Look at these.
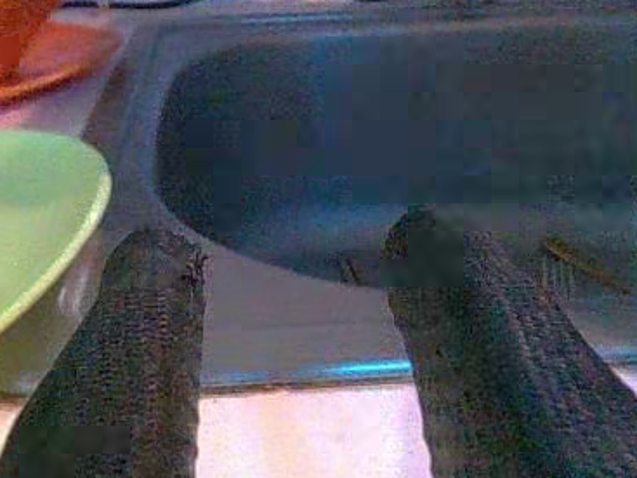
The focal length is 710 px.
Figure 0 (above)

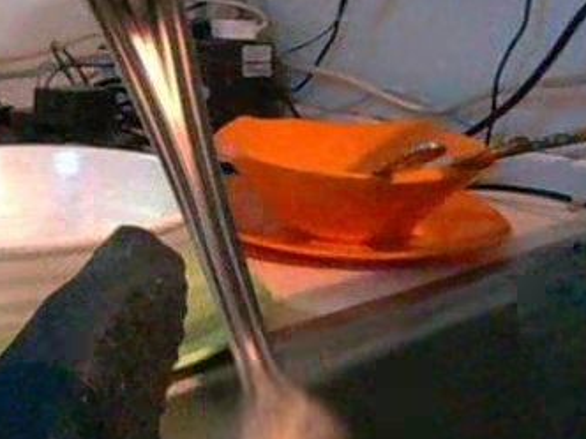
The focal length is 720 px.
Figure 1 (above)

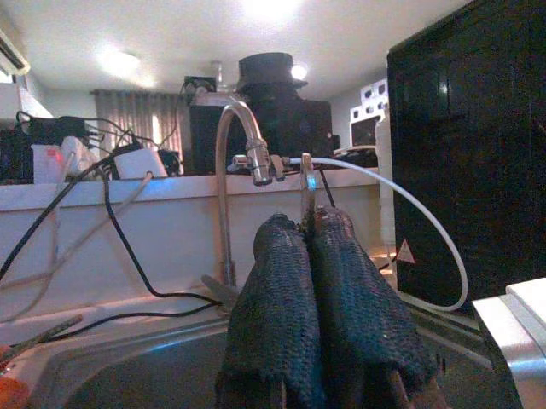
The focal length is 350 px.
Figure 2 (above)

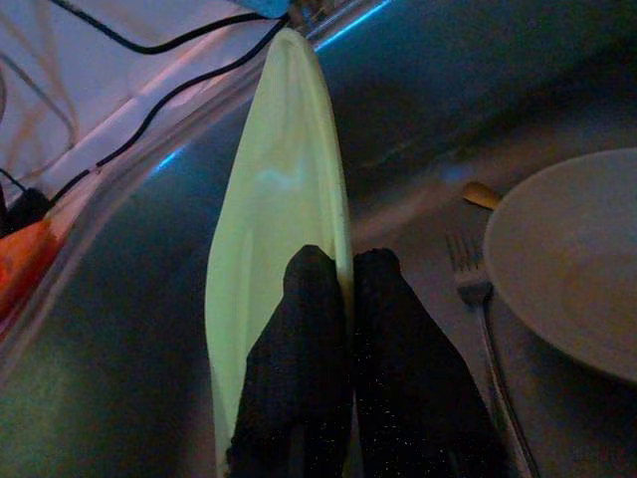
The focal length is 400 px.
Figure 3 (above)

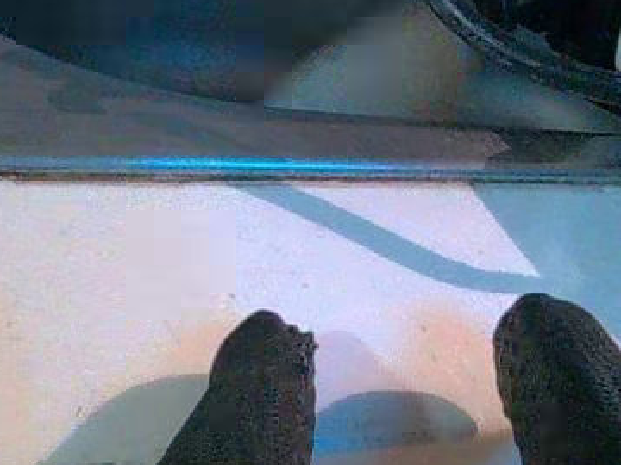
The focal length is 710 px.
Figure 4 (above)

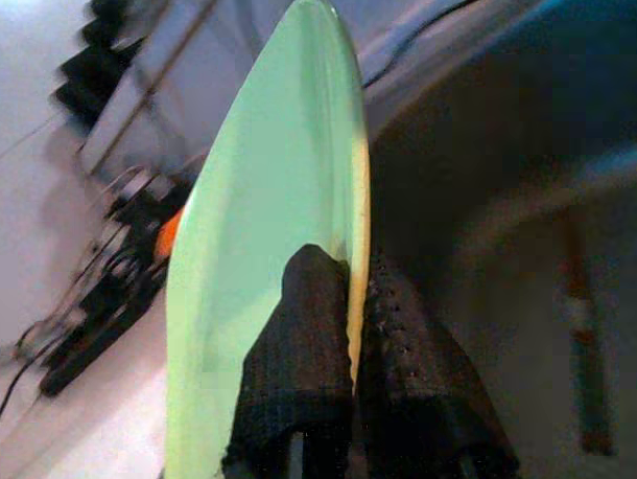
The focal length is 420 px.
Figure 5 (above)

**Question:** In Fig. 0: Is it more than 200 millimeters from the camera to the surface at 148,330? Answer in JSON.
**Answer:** {"value": false}

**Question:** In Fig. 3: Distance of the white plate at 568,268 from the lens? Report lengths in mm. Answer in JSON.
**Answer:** {"value_mm": 265}

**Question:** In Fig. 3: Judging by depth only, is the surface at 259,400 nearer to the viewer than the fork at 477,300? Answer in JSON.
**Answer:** {"value": true}

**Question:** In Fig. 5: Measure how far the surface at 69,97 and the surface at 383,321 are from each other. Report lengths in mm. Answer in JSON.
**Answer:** {"value_mm": 915}

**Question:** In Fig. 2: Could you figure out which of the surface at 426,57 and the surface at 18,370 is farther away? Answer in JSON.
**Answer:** {"value": "surface at 426,57"}

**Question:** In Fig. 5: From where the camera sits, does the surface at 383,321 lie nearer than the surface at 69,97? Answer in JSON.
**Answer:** {"value": true}

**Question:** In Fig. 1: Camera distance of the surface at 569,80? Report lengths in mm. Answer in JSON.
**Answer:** {"value_mm": 525}

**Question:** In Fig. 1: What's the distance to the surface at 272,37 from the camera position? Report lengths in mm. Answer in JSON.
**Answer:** {"value_mm": 816}

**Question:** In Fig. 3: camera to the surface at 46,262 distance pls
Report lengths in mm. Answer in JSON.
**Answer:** {"value_mm": 346}

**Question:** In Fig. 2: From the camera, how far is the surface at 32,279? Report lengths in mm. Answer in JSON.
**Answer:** {"value_mm": 501}

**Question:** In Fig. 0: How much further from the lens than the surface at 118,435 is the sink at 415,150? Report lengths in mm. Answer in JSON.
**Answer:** {"value_mm": 486}

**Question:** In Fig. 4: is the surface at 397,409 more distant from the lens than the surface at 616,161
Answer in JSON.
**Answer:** {"value": false}

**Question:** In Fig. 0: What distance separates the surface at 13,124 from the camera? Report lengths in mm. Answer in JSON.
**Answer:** {"value_mm": 334}

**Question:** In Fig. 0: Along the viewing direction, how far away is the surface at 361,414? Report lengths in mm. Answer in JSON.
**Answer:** {"value_mm": 170}

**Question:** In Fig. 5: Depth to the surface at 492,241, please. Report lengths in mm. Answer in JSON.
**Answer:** {"value_mm": 410}

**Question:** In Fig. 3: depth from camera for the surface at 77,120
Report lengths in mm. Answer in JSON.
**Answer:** {"value_mm": 433}

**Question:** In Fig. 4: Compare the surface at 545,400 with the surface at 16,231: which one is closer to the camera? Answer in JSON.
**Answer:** {"value": "surface at 545,400"}

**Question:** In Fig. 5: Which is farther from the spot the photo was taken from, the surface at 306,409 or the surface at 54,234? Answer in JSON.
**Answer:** {"value": "surface at 54,234"}

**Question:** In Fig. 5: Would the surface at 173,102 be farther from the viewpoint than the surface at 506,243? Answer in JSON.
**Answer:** {"value": true}

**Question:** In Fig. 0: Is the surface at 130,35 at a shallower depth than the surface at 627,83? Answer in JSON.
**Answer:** {"value": true}

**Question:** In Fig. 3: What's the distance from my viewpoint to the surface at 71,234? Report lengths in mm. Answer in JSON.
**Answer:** {"value_mm": 353}

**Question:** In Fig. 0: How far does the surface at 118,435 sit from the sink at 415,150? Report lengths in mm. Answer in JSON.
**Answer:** {"value_mm": 502}

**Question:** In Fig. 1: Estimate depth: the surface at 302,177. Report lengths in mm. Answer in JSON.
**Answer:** {"value_mm": 389}

